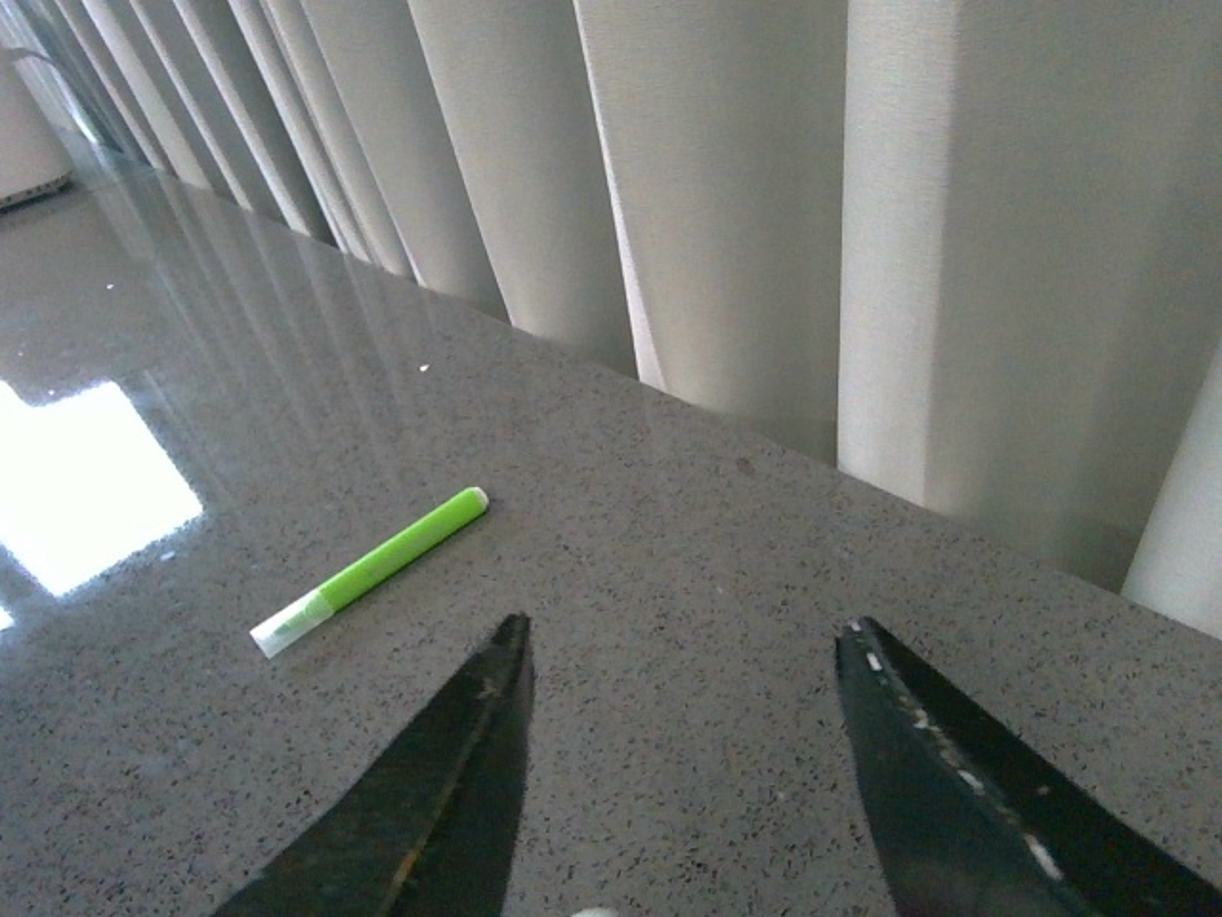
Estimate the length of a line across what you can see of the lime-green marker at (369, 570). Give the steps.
Real size: about 12.9 cm
Edges: (259, 644), (485, 494)
Size in the image = sqrt((485 - 259)^2 + (644 - 494)^2) = 271 px
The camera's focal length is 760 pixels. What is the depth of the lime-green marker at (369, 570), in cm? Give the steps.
Distance from the camera = focal length * real size / size in the image = 760 * 12.9 / 271 = 36.2 cm
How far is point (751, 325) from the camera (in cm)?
42.4
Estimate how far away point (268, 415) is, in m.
0.518
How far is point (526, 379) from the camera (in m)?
0.507
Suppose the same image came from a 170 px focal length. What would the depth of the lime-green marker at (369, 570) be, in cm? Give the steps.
Distance from the camera = focal length * real size / size in the image = 170 * 12.9 / 271 = 8.1 cm
